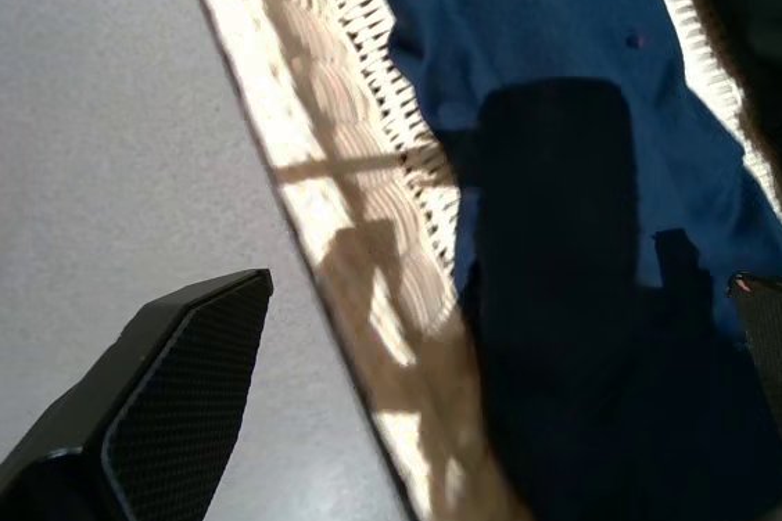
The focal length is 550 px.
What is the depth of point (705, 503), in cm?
18.3
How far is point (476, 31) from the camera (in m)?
0.182
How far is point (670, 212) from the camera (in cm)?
18.3
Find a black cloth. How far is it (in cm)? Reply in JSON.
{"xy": [635, 439], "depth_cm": 18.4}
